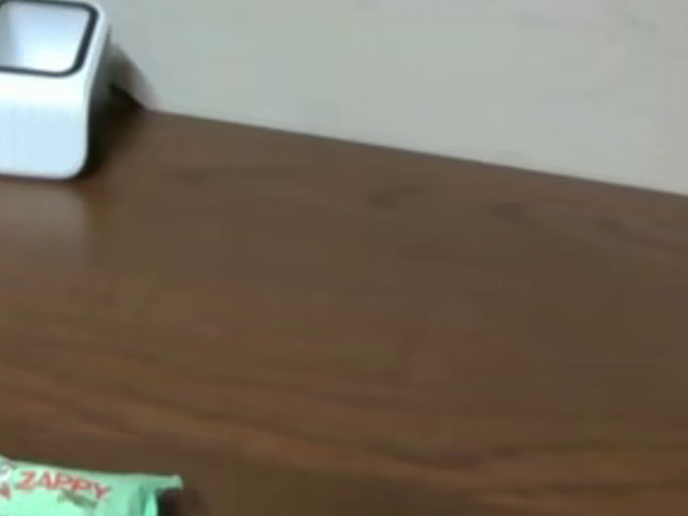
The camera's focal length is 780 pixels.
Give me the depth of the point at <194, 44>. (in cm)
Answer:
Around 58.4 cm.
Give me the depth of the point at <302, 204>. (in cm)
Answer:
Around 51.1 cm.
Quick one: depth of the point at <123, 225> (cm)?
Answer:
Around 45.9 cm.
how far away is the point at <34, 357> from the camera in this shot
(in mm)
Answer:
Around 351 mm.
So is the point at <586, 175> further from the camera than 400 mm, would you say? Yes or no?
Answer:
Yes.
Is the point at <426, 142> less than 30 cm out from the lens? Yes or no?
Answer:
No.
